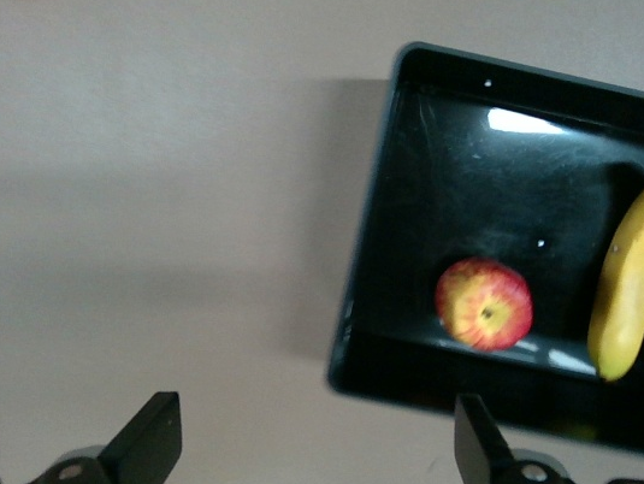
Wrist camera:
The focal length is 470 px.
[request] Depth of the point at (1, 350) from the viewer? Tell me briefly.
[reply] Somewhere near 467 millimetres.
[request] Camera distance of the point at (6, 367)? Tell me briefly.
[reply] 471 millimetres from the camera.
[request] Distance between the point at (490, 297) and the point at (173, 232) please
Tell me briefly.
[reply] 274 millimetres
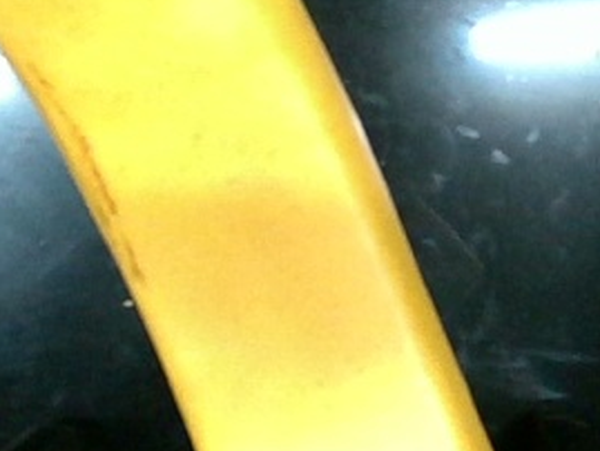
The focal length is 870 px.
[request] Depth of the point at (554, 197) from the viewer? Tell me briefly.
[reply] Somewhere near 145 millimetres.
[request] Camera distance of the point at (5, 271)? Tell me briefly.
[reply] 149 millimetres from the camera.
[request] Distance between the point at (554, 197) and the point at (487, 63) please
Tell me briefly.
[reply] 26 millimetres
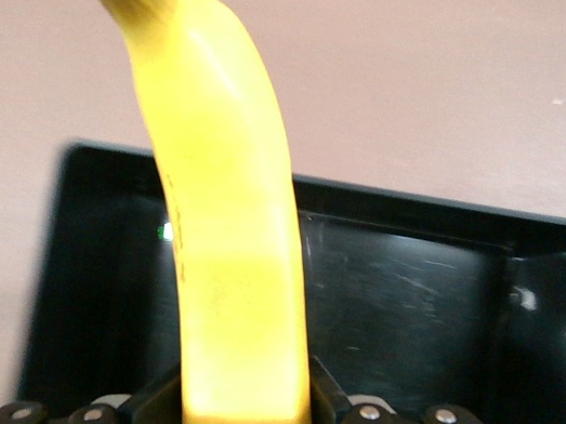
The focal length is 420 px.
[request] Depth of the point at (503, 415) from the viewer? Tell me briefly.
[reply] Somewhere near 295 millimetres.
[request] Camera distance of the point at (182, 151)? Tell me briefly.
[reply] 99 millimetres from the camera.
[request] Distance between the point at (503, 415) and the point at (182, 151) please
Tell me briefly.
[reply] 312 millimetres
